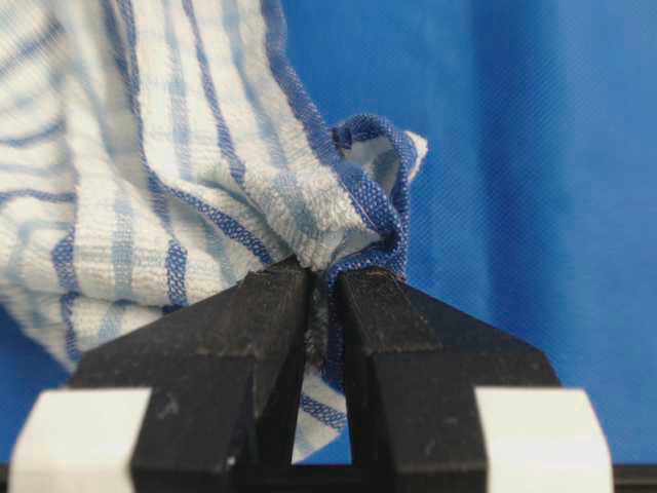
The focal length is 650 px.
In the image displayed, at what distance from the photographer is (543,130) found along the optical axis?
233 mm

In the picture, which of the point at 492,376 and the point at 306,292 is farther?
the point at 306,292

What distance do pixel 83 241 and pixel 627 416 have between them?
18.1cm

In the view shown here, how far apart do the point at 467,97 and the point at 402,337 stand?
152 millimetres

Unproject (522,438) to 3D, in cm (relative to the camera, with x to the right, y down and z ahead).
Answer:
(2.2, 2.1, 7.1)

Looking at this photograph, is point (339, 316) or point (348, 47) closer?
point (339, 316)

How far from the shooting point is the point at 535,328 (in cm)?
22.2

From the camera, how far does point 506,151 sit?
0.756ft

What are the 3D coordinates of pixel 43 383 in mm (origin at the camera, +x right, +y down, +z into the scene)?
(-84, 43, 199)

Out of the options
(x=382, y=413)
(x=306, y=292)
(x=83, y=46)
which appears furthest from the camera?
(x=83, y=46)

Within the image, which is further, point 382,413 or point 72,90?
point 72,90

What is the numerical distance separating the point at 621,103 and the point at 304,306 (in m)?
0.166

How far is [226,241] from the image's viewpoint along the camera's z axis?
0.161 m

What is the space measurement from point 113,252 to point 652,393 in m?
0.181

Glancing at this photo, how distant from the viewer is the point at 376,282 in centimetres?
13.1

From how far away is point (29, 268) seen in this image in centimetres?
16.2

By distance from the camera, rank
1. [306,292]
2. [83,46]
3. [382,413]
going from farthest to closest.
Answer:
[83,46], [306,292], [382,413]

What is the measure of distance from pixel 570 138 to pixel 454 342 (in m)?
0.163

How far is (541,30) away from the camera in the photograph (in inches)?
9.18

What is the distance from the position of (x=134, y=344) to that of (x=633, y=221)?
19.6 centimetres

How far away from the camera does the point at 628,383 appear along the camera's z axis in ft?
0.721

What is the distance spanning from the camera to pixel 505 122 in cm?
23.1

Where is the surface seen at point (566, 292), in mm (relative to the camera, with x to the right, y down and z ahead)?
(86, 17, 225)
